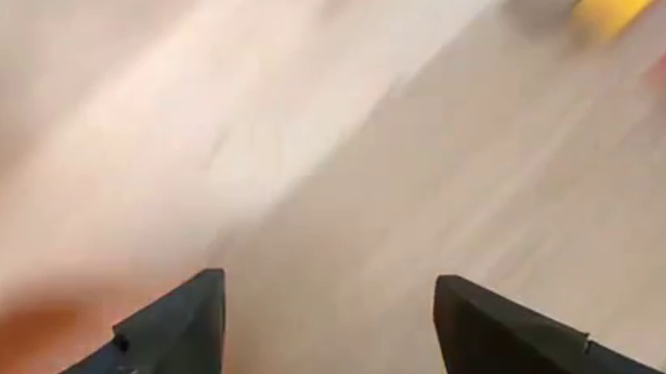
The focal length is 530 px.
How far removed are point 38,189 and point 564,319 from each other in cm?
26.1

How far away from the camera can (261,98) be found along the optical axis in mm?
256

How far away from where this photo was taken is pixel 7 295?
0.222 meters

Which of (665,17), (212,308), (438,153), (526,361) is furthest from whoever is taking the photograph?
(665,17)

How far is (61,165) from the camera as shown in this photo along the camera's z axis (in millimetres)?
234

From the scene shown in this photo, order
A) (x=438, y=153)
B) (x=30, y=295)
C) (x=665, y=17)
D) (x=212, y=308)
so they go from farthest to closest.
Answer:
(x=665, y=17)
(x=438, y=153)
(x=30, y=295)
(x=212, y=308)

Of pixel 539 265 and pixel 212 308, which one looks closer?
pixel 212 308

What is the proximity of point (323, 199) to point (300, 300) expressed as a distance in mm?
49

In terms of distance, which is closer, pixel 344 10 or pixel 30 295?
pixel 30 295

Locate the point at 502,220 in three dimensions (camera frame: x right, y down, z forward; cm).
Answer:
(8.4, 1.7, 27.0)

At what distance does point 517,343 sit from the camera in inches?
3.08

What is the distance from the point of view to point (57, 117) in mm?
236

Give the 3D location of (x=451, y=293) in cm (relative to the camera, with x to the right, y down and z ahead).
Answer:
(2.2, 2.0, 10.0)

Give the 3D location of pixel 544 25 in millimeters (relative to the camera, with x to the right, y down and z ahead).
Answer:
(110, -84, 289)

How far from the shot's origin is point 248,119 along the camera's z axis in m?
0.253

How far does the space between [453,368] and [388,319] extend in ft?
0.513

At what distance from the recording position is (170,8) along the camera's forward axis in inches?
9.96

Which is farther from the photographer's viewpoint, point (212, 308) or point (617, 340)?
point (617, 340)

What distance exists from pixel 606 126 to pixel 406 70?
111mm

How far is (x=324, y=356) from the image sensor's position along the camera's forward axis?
245 mm

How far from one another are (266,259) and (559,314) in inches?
5.86

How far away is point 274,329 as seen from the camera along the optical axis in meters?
0.242

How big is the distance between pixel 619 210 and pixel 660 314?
0.057m
